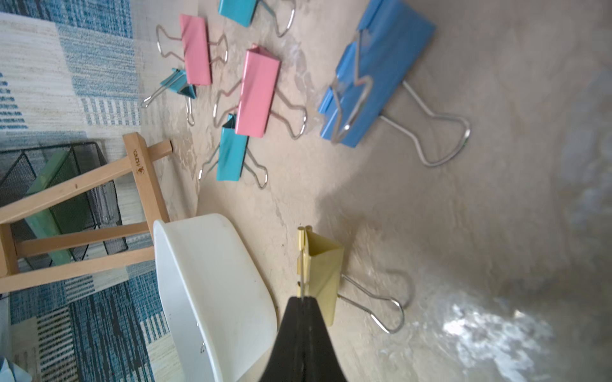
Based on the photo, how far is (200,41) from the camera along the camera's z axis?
19.5 cm

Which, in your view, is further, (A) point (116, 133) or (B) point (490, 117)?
(A) point (116, 133)

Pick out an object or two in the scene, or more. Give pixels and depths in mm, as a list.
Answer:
- loose yellow clip [323,280]: 115 mm

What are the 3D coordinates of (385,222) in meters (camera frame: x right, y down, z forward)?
(0.041, 0.016, 0.107)

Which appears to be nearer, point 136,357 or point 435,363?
point 435,363

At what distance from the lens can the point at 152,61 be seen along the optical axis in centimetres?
34.4

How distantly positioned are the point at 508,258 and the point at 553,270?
1.0cm

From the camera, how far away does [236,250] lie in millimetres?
211

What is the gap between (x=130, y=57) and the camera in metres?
0.454

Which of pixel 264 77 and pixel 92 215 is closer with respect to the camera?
pixel 264 77

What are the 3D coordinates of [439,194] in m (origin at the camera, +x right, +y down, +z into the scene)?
(0.056, 0.002, 0.087)

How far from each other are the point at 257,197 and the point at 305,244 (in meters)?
0.090

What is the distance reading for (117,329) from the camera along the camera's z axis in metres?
0.654

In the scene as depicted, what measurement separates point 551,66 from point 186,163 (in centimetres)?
35.4

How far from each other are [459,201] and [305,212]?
89 millimetres

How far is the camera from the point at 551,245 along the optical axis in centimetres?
6.7

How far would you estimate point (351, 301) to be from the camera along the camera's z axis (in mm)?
134

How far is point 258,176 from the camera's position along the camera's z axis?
18.4 centimetres
